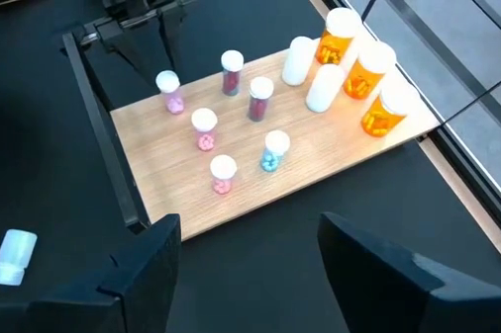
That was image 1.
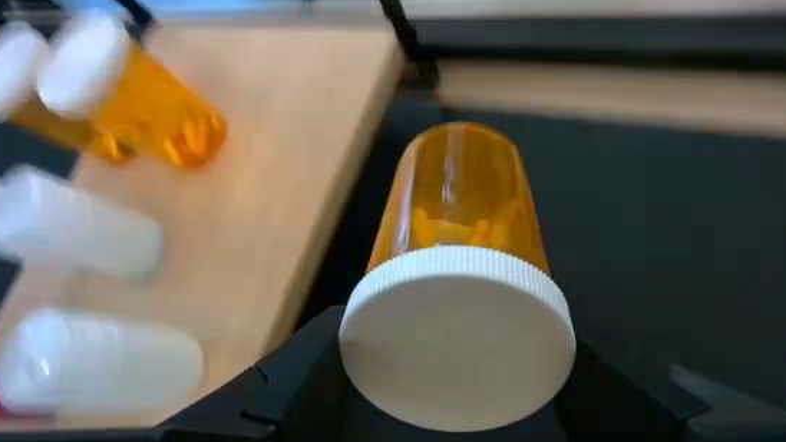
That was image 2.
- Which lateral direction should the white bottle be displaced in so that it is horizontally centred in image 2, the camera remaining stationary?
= right
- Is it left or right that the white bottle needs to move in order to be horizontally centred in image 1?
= left
